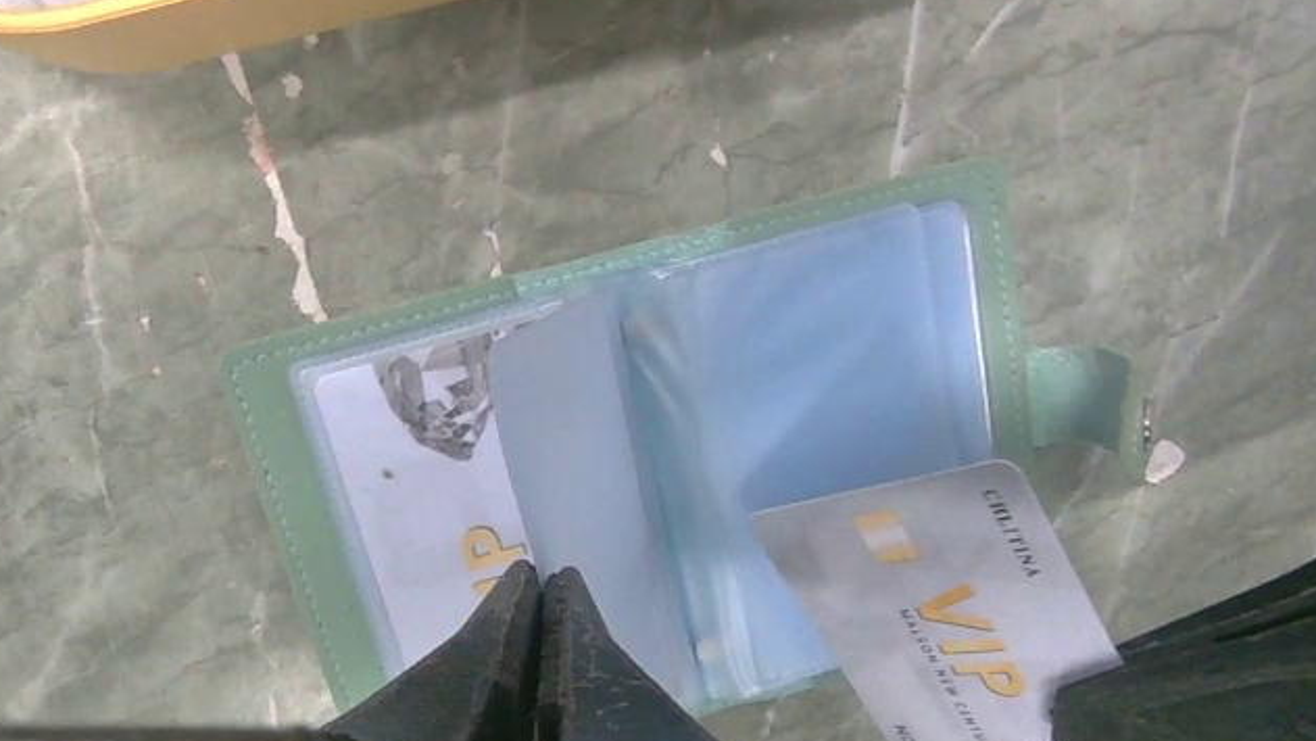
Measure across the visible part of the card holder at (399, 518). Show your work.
Physical span ≈ 18.7 cm
Edge pixels: (290, 571), (1125, 362)
Span in pixels = √((1125 - 290)² + (571 - 362)²) = 861 px
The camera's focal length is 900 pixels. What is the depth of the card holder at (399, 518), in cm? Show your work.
Depth = focal length × physical span / span in pixels = 900 × 18.7 / 861 = 19.5 cm
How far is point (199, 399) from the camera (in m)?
0.18
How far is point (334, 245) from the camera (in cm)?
17.2
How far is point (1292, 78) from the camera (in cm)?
18.7
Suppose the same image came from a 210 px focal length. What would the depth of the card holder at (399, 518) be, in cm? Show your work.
Depth = focal length × physical span / span in pixels = 210 × 18.7 / 861 = 4.6 cm
